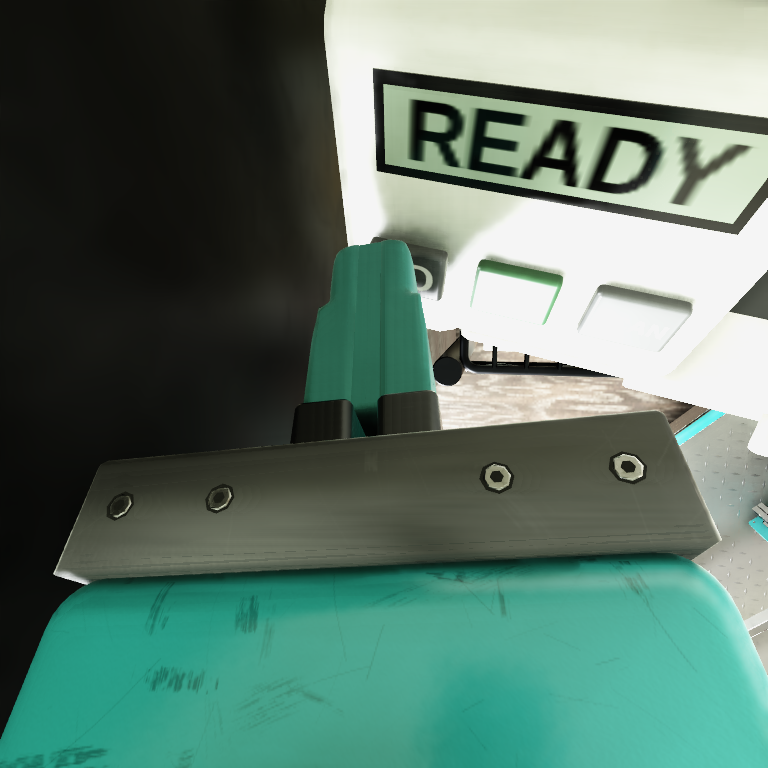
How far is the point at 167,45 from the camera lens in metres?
0.157

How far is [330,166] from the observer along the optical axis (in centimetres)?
30.8

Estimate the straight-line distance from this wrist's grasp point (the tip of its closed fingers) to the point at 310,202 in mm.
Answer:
181

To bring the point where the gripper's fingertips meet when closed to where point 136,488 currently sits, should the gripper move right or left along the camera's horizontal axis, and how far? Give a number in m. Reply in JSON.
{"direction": "left", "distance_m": 0.042}

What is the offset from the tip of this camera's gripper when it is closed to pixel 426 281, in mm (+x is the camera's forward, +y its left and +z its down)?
(4, -13, -5)

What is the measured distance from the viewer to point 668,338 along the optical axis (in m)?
0.120

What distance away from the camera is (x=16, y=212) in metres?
0.110

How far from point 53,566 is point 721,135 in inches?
7.53

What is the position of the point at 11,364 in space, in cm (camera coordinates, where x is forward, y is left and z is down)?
(11.0, 9.5, -0.5)

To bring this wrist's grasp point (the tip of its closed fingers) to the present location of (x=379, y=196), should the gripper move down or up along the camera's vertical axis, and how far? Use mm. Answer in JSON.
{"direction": "up", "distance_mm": 25}

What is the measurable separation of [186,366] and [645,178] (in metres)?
0.161

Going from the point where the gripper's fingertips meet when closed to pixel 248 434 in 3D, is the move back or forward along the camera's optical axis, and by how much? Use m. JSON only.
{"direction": "forward", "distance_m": 0.089}

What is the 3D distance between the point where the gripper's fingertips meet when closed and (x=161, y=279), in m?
0.088

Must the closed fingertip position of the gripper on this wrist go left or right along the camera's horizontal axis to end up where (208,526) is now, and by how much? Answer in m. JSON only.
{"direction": "left", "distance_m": 0.027}

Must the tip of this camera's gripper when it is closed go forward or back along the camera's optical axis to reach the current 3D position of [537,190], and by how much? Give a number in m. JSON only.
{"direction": "back", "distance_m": 0.026}

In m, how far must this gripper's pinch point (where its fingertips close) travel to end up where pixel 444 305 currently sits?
0.026

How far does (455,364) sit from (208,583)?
0.303 meters

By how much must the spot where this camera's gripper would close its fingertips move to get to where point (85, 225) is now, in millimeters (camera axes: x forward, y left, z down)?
(0, 89, -21)

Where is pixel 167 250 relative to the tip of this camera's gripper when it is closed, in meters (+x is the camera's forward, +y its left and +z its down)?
(0.032, 0.080, -0.023)

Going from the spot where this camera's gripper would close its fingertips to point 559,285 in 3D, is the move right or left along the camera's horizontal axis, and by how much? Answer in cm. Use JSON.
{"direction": "right", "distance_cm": 4.8}
